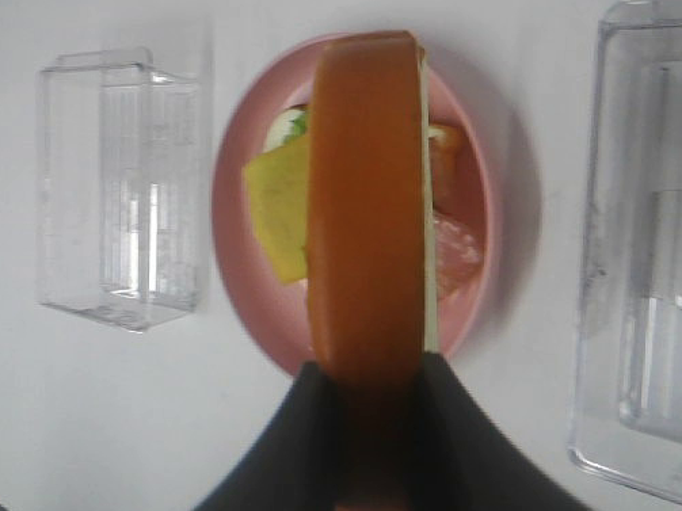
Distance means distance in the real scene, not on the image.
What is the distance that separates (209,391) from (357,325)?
432mm

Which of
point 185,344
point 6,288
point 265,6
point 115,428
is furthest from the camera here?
point 6,288

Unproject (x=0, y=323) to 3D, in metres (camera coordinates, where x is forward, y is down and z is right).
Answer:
(0.695, 0.067, -0.339)

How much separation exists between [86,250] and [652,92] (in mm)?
464

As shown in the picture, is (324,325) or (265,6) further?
(265,6)

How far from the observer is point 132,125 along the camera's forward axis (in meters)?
0.549

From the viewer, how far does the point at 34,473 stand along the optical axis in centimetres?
67.4

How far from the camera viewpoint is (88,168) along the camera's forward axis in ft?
1.916

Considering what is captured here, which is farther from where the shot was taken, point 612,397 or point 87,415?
point 87,415

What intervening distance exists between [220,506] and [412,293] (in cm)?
4.3

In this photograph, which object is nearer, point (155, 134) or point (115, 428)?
point (155, 134)

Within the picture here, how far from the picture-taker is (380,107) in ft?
0.346

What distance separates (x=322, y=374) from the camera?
0.107 metres

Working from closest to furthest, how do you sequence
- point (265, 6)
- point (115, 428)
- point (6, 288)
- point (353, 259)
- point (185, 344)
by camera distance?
point (353, 259) < point (265, 6) < point (185, 344) < point (115, 428) < point (6, 288)

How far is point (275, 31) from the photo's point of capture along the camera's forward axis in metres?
0.453

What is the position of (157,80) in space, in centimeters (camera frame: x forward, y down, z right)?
(50.9, -13.1, -13.7)

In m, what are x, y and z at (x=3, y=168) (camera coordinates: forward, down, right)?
(0.674, -0.085, -0.329)

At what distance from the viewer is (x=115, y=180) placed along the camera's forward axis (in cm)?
56.6

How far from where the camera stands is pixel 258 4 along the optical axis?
0.461m

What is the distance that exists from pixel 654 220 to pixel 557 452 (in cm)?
12.9

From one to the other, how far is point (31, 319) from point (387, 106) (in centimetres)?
63.5

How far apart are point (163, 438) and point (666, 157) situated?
42.2 cm

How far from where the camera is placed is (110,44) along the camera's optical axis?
560 millimetres
